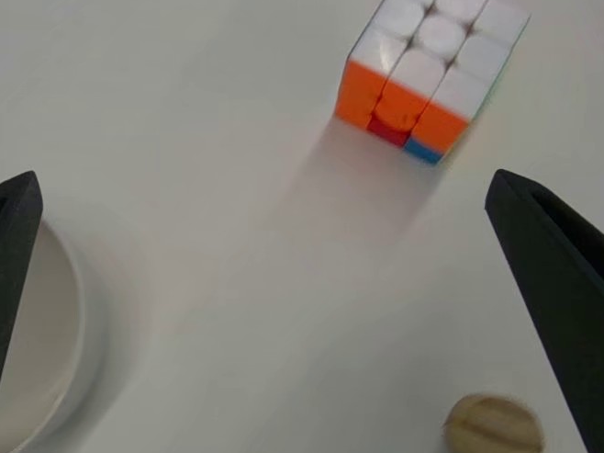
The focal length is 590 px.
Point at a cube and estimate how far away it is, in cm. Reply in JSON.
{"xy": [432, 49], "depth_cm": 23.8}
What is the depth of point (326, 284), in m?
0.275
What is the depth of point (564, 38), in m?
0.294
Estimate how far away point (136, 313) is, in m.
0.280
